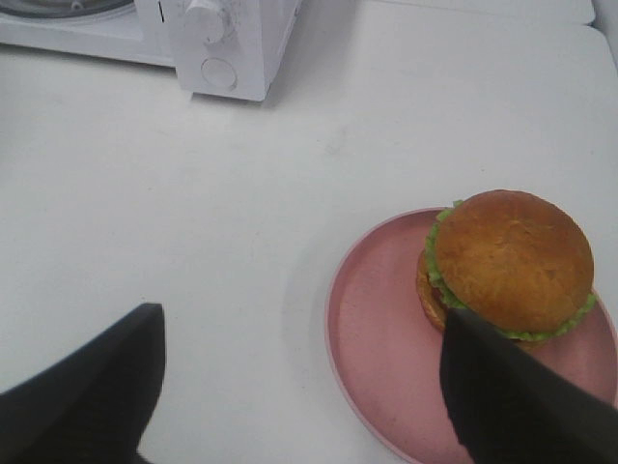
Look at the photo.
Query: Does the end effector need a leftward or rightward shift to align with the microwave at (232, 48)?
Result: left
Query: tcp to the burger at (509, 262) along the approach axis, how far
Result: 16.6 cm
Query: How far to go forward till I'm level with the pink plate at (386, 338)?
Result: 20.6 cm
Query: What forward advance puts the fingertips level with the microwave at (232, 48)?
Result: 39.0 cm
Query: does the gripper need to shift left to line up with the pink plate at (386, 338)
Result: no
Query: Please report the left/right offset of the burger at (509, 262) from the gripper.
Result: right by 12.7 cm
